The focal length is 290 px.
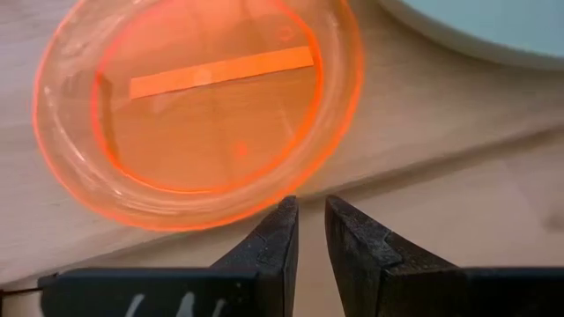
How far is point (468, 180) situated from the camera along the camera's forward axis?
163mm

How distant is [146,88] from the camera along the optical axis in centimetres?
14.4

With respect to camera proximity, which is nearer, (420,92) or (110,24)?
(420,92)

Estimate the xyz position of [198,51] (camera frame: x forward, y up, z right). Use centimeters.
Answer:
(14.9, 5.7, -4.5)

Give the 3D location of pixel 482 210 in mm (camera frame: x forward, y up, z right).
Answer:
(157, -28, 110)

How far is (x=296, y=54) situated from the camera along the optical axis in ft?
0.47

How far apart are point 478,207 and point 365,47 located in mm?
108

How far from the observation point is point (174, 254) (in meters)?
0.16

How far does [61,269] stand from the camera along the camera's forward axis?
0.12 m

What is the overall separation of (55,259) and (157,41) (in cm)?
11.4

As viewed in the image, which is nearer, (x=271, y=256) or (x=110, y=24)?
(x=271, y=256)

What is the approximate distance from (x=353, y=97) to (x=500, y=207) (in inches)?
4.19

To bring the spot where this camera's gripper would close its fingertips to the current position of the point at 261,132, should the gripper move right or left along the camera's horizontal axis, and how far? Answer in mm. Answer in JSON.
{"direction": "left", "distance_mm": 21}

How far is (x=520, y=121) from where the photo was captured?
0.411ft

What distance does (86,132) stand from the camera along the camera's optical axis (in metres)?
0.14

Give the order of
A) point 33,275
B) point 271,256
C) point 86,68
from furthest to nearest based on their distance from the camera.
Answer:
point 86,68
point 33,275
point 271,256

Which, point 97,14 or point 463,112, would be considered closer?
point 463,112

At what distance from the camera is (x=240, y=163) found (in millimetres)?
134

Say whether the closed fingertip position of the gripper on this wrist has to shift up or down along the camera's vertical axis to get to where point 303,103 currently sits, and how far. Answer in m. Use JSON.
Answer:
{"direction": "up", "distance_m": 0.047}

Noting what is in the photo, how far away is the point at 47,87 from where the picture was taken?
147mm

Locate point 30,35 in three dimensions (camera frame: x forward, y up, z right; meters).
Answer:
(0.160, 0.071, -0.143)

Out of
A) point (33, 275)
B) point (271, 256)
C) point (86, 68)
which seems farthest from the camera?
point (86, 68)

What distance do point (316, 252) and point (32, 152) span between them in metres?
0.15

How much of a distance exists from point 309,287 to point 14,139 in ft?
0.54

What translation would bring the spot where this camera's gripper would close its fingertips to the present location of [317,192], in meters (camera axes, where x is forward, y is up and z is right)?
(0.014, 0.006, 0.004)

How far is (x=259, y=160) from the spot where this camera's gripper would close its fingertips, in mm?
38
